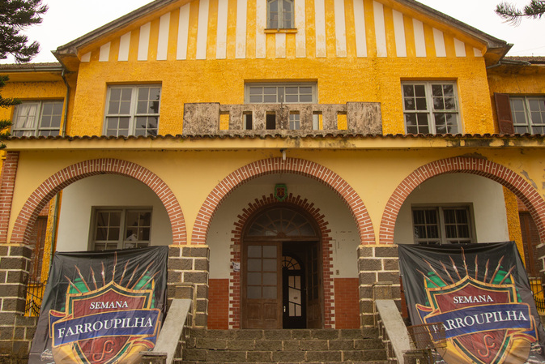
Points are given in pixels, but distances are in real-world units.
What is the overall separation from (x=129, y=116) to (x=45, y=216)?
3307mm

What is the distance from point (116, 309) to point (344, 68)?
25.0 ft

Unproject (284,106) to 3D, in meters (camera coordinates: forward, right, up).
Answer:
(11.62, 0.26, 1.63)

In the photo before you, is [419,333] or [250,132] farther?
[250,132]

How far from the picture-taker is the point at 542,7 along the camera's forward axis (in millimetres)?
10383

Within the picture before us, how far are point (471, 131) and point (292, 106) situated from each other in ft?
14.4

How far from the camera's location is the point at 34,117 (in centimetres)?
1433

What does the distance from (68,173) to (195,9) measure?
5499 mm

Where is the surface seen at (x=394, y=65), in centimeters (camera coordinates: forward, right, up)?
(1327, 303, 289)

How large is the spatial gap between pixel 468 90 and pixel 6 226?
425 inches

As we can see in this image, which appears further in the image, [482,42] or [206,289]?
[482,42]

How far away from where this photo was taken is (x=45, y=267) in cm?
1297

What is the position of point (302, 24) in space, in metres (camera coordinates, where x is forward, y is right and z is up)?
(13.66, 0.77, 4.02)

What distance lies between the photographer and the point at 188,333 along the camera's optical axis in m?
9.75

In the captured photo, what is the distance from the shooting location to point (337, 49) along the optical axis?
1345 cm

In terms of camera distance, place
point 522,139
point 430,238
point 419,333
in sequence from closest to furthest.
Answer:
point 419,333 → point 522,139 → point 430,238

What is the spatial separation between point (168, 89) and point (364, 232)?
6018 millimetres

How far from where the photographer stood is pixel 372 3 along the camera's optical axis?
13822 millimetres

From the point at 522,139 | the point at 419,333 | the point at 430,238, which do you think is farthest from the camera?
the point at 430,238

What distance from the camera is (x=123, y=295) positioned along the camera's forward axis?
1023 centimetres

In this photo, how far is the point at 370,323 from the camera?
1010cm

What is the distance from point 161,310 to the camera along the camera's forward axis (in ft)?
33.4

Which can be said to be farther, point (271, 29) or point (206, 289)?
point (271, 29)
